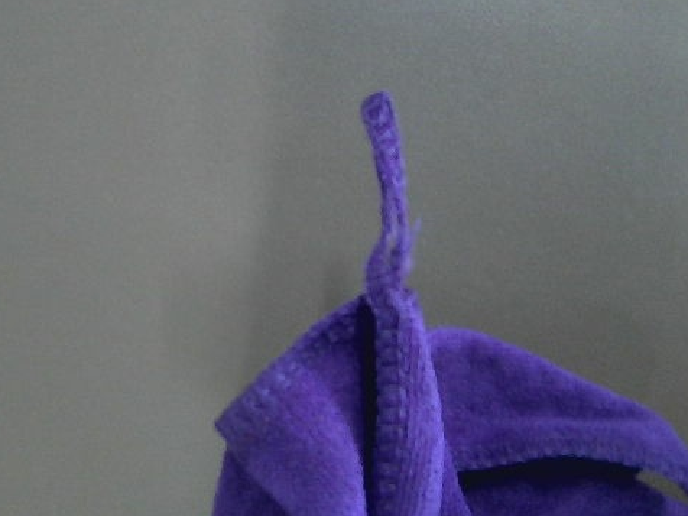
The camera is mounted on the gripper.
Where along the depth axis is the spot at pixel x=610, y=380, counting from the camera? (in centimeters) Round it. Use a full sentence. Seen from the camera, the spot at pixel x=610, y=380 lies at a depth of 22 cm.
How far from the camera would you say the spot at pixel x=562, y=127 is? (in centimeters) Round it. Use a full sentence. The camera is separated from the spot at pixel x=562, y=127 by 22 cm.
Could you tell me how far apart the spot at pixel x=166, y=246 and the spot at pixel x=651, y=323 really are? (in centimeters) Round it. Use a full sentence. The straight-line distance between the spot at pixel x=166, y=246 and the spot at pixel x=651, y=323 is 16 cm.
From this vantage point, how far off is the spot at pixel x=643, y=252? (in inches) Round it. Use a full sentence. From where the picture was taken, the spot at pixel x=643, y=252 is about 9 in away.
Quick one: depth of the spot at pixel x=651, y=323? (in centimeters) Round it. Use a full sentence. The distance from the camera to the spot at pixel x=651, y=323 is 22 cm.
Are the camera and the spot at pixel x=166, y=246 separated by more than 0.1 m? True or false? true
